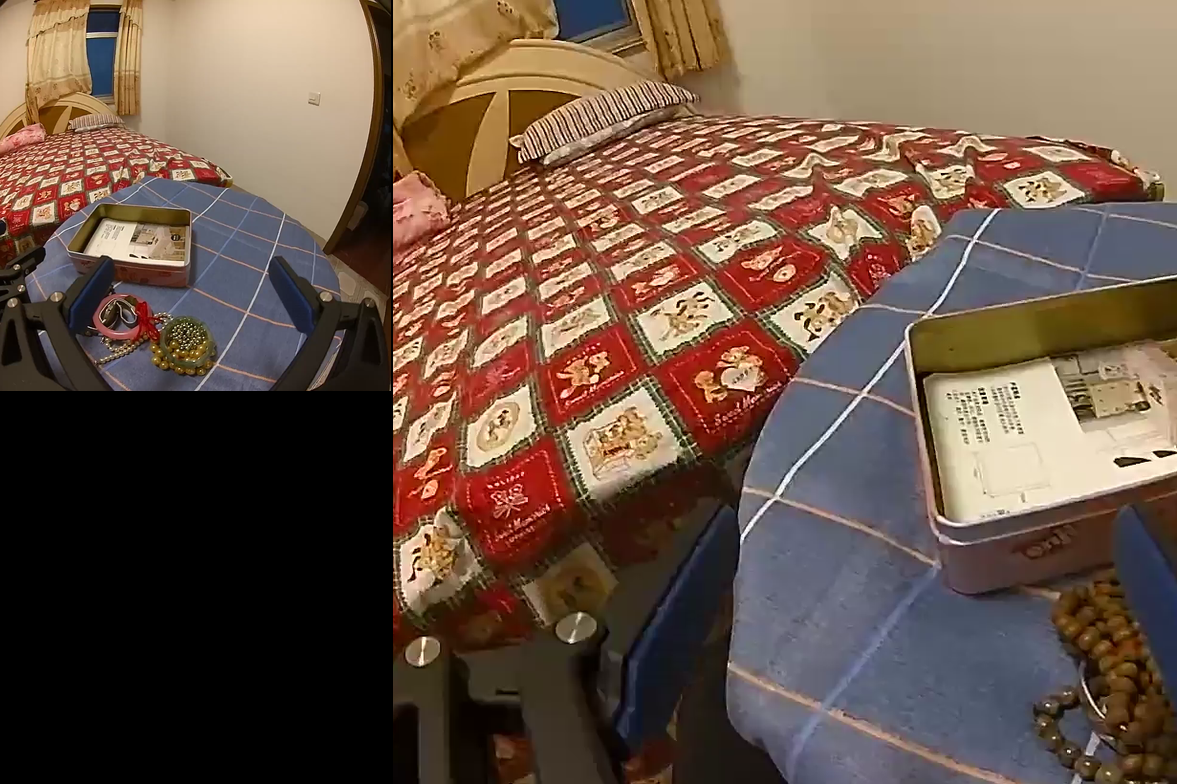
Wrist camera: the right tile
The blue checked cloth at [918, 658] appears at a camera distance of 20.6 centimetres.
The camera is separated from the open pink tin box at [1086, 542] by 20.8 centimetres.
From where the picture was taken, the red patterned quilt at [536, 381] is about 48.9 centimetres away.
The range from the camera to the spot at pixel [849, 622] is 22.9 centimetres.
When the spot at pixel [597, 92] and the spot at pixel [1141, 38] are compared by distance to the camera, the closer is the spot at pixel [1141, 38].
Looking through the camera, the spot at pixel [818, 295] is about 48.6 centimetres away.
When the spot at pixel [928, 484] and the spot at pixel [910, 53] are compared by camera distance, the farther is the spot at pixel [910, 53].
The direct distance between the open pink tin box at [1086, 542] and the red patterned quilt at [536, 381] works out to 44.6 centimetres.
